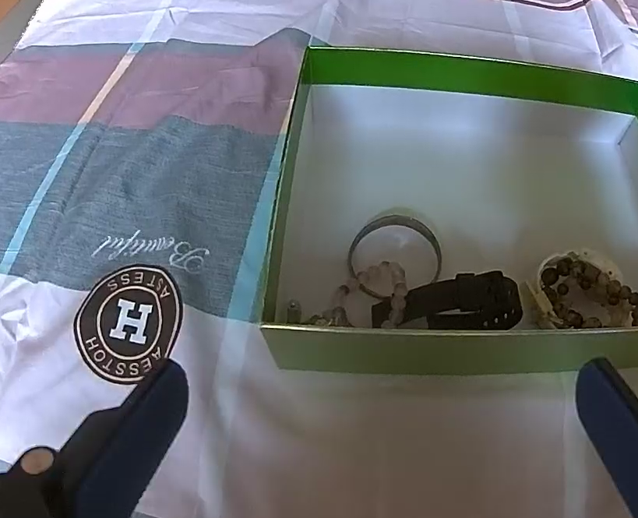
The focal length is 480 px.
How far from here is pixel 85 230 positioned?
330 millimetres

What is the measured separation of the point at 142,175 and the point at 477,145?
0.263 metres

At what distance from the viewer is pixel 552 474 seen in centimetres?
23.4

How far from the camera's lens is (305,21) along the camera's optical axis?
1.401 feet

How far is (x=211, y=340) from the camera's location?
28.7 cm

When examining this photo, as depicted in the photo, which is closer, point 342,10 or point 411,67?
point 411,67

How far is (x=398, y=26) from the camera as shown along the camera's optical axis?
445mm

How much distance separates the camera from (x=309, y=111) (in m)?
0.340

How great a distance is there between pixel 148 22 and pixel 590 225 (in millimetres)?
486

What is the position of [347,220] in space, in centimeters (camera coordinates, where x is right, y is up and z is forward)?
(2.0, 2.7, 32.7)

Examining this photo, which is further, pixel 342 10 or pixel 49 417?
pixel 342 10

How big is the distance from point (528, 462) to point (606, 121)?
0.898 ft

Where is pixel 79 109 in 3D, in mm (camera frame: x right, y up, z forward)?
(-231, 135, 399)

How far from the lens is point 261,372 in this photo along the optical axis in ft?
0.909

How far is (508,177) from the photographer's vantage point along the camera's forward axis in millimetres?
340

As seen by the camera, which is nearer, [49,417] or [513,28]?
[49,417]

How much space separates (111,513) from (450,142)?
0.347 m

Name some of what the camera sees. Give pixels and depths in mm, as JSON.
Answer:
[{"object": "green box", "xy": [490, 350], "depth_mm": 227}]
